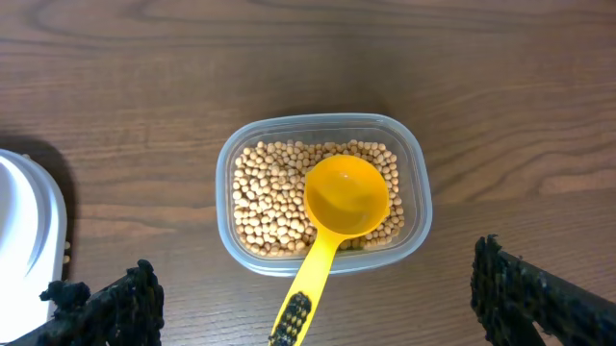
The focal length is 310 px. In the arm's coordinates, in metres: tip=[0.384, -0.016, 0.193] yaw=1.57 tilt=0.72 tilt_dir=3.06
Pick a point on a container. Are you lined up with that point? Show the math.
Container: pixel (339, 128)
Going straight down, the gripper lands at: (292, 273)
Gap right in the image ≈ 0.036 m
Gap up in the image ≈ 0.113 m
Image right, in the arm's axes = (cos(yaw), sin(yaw)) = (cos(1.57), sin(1.57)) = (0.001, 1.000)
Image up, in the arm's axes = (-sin(yaw), cos(yaw)) = (-1.000, 0.001)
Move = gap right · image right + gap up · image up = 0.036 · (0.001, 1.000) + 0.113 · (-1.000, 0.001) = (-0.113, 0.036) m
Target = tip + move = (0.384, -0.016) + (-0.113, 0.036) = (0.271, 0.020) m
Distance to move = √((-0.113)² + 0.036²) = 0.119 m
Lined up (within 0.02 m)? 0.119 ≥ 0.02, so no
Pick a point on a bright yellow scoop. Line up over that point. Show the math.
Bright yellow scoop: pixel (345, 191)
Going straight down, the gripper lands at: (292, 273)
Gap right in the image ≈ 0.041 m
Gap up in the image ≈ 0.062 m
Image right, in the arm's axes = (cos(yaw), sin(yaw)) = (cos(1.57), sin(1.57)) = (0.001, 1.000)
Image up, in the arm's axes = (-sin(yaw), cos(yaw)) = (-1.000, 0.001)
Move = gap right · image right + gap up · image up = 0.041 · (0.001, 1.000) + 0.062 · (-1.000, 0.001) = (-0.062, 0.041) m
Target = tip + move = (0.384, -0.016) + (-0.062, 0.041) = (0.322, 0.025) m
Distance to move = √((-0.062)² + 0.041²) = 0.074 m
Lined up before moving (within 0.02 m)? 0.074 ≥ 0.02, so no
